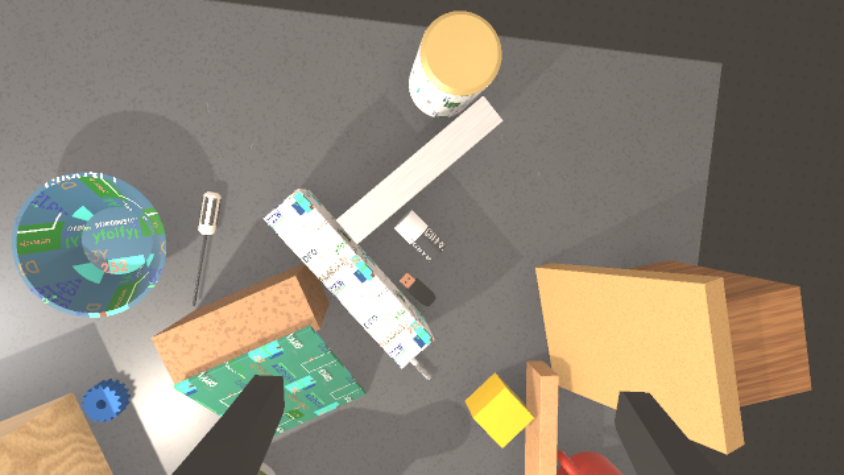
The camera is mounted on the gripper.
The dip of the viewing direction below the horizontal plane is 83 degrees.
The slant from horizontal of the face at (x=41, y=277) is 62 degrees.
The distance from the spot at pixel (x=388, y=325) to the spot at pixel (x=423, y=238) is 10cm.
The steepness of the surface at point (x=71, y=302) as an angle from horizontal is 61 degrees.
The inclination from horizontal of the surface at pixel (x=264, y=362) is 47 degrees.
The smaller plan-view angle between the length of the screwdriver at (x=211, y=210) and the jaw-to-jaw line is 81 degrees.
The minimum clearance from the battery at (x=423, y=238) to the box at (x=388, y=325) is 4cm.
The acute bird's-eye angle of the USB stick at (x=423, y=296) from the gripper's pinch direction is 40 degrees.
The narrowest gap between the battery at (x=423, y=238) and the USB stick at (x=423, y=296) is 2cm.
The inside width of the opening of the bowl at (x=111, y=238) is 12cm.
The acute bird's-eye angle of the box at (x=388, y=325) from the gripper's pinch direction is 47 degrees.
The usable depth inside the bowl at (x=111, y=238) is 5cm.
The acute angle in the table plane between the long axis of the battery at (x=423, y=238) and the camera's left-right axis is 45 degrees.
